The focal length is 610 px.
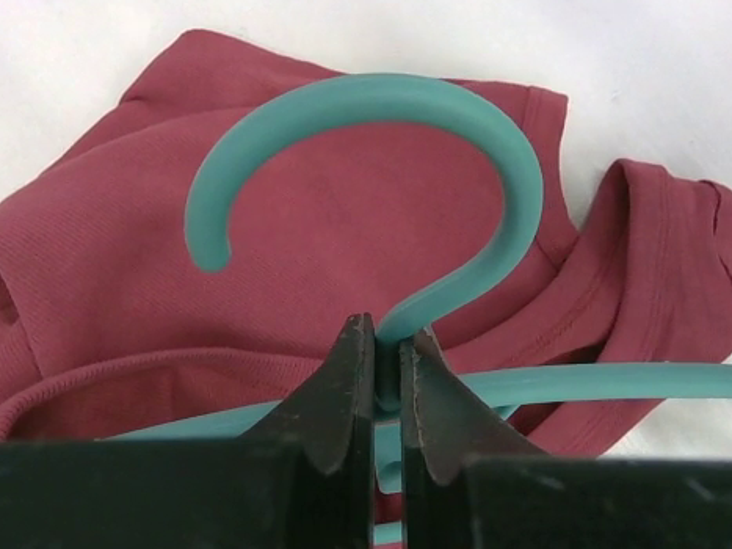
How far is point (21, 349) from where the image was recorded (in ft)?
0.68

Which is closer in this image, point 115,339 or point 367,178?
point 115,339

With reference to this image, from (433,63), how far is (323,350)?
0.16 metres

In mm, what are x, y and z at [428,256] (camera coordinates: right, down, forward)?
(27, -8, 266)

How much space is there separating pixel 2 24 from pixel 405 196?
20.6 cm

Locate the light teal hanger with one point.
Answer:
(392, 96)

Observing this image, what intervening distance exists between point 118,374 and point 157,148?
8.8 centimetres

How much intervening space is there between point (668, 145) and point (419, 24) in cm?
14.3

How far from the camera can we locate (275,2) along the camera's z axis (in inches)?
11.92

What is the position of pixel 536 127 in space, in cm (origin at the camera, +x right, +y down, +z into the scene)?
(7.9, -6.8, 27.7)

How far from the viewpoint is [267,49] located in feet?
0.97

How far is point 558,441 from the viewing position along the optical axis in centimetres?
25.7

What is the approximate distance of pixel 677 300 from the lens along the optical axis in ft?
0.86

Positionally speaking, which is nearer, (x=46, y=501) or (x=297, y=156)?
(x=46, y=501)

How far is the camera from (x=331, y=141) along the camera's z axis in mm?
263

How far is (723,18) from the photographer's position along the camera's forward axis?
1.090 feet

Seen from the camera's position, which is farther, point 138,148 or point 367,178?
point 367,178

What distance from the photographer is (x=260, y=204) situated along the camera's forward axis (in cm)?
25.0
